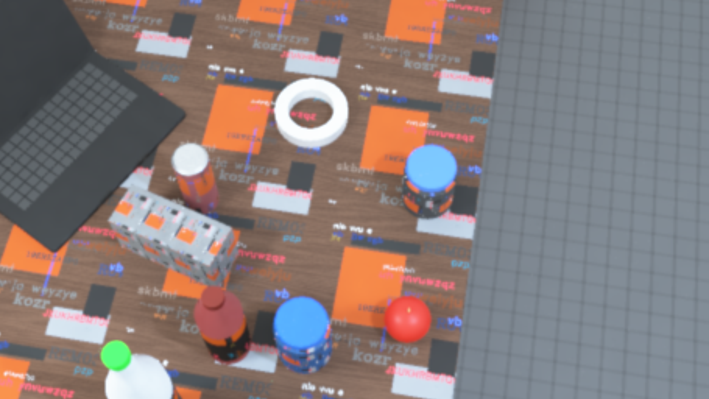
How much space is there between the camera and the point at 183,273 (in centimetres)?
141.3

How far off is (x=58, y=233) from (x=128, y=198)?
15.0cm

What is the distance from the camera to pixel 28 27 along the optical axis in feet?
4.85

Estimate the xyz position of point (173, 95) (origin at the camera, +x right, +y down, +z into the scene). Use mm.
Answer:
(-300, -171, 1569)

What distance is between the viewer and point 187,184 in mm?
1378

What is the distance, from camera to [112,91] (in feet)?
5.12

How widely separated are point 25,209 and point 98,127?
0.586 ft

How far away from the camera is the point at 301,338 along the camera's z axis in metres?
1.25

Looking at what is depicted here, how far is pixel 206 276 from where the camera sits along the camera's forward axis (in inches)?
54.09

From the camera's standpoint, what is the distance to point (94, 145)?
1511mm

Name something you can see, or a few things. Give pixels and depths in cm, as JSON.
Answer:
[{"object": "bottle", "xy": [223, 324], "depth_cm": 123.5}, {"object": "jar", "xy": [429, 183], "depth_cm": 137.8}]

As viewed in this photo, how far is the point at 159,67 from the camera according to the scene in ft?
5.23

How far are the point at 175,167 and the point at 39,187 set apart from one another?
267mm

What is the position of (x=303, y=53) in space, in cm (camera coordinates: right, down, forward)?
(-8.8, -24.5, 160.8)
